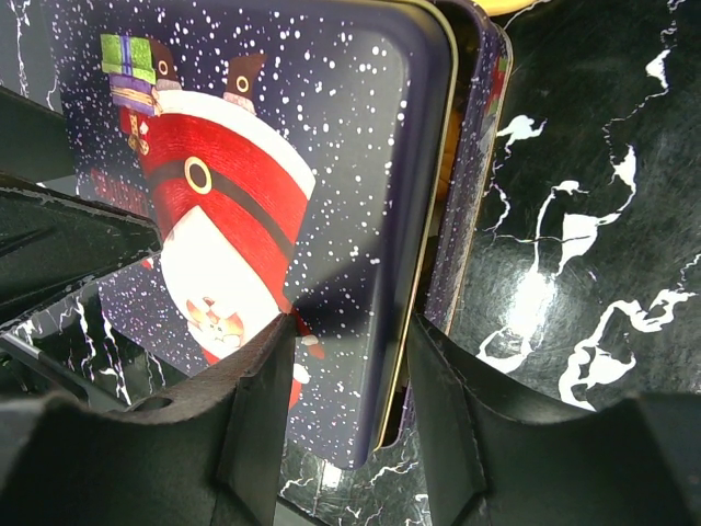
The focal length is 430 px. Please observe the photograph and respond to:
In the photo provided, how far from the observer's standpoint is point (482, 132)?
12.9 cm

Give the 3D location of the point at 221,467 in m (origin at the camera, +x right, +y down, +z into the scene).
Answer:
(-0.021, 0.032, 0.068)

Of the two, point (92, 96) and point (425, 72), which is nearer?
point (425, 72)

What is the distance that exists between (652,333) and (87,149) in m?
0.249

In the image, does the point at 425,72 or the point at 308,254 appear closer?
the point at 425,72

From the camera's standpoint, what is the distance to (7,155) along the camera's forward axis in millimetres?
189

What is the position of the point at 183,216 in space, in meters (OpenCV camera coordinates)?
(-0.064, -0.019, 0.160)

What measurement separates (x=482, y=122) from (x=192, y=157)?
0.311 ft

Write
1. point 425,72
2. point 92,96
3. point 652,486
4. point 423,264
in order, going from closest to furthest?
1. point 652,486
2. point 425,72
3. point 423,264
4. point 92,96

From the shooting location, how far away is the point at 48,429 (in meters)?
0.035

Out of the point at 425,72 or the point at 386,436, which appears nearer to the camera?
the point at 425,72

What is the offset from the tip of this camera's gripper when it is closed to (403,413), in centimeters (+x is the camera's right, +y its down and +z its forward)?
(2.1, 3.7, 1.6)

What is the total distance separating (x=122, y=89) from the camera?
15.2cm

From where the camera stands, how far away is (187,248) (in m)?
0.167

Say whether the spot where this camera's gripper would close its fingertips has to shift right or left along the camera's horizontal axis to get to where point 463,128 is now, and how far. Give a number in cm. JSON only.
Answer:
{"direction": "right", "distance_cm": 3.1}

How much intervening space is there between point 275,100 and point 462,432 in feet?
0.312

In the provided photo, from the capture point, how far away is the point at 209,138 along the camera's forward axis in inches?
5.38

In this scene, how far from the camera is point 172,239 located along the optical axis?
6.69 inches

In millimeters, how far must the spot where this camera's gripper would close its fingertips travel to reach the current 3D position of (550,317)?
97

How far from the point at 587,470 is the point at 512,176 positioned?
0.153m

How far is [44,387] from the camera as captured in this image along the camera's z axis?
1.387 ft

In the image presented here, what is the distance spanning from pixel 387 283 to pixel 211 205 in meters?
0.069

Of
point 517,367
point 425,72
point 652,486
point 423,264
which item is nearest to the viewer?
point 652,486

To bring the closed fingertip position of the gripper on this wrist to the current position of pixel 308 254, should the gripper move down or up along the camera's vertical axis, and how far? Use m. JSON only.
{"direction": "up", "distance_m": 0.023}

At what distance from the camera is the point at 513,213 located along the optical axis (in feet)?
0.595

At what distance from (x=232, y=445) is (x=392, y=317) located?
0.067 metres

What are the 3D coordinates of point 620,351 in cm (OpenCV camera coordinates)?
(11.3, 3.5, 18.0)
